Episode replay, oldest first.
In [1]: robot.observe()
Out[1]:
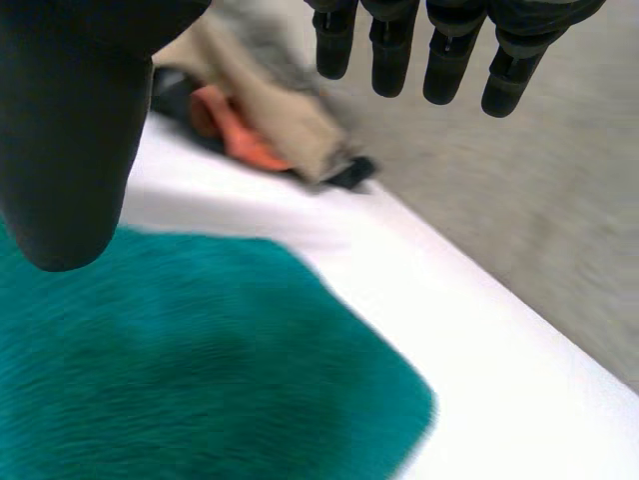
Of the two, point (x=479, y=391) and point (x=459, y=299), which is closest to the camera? The closer one is point (x=479, y=391).
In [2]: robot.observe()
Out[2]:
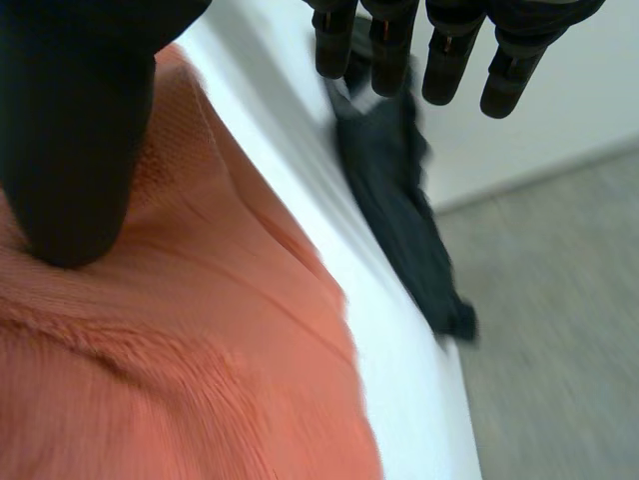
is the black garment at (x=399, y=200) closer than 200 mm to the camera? no
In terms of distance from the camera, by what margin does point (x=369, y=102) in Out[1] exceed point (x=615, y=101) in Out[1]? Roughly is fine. Roughly 281 mm farther from the camera.
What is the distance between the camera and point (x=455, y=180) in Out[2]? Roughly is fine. About 823 mm from the camera.
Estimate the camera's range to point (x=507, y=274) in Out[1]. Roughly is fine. It's about 626 mm away.
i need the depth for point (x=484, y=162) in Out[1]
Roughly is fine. Estimated at 653 mm.
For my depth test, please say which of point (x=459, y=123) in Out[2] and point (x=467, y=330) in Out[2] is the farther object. point (x=459, y=123) in Out[2]
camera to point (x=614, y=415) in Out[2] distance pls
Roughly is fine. It's 511 mm away.
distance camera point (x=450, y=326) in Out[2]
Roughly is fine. The camera is 533 mm from point (x=450, y=326) in Out[2].
